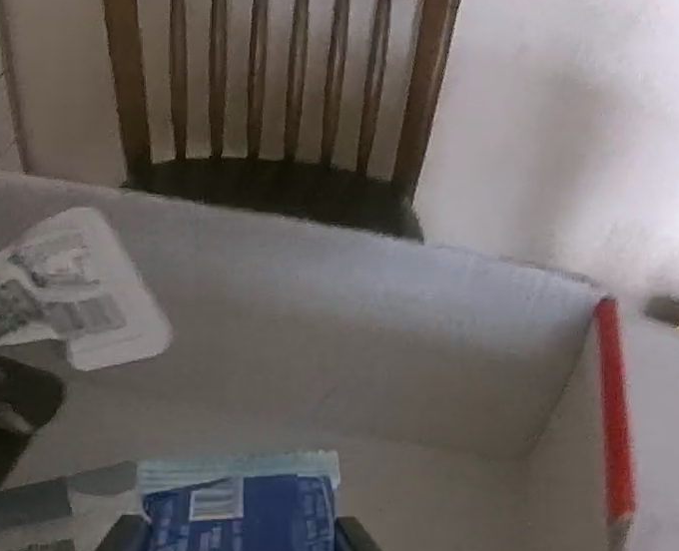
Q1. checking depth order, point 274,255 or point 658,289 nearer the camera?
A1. point 274,255

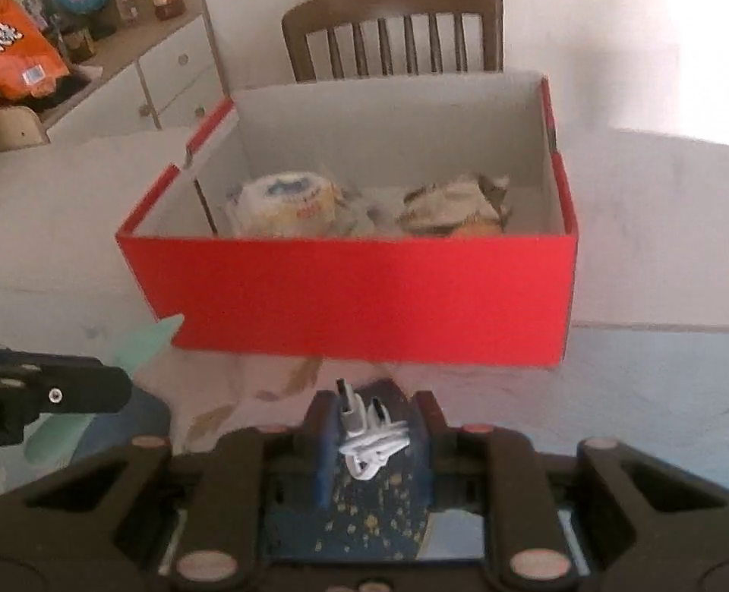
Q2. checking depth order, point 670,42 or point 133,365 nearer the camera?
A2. point 133,365

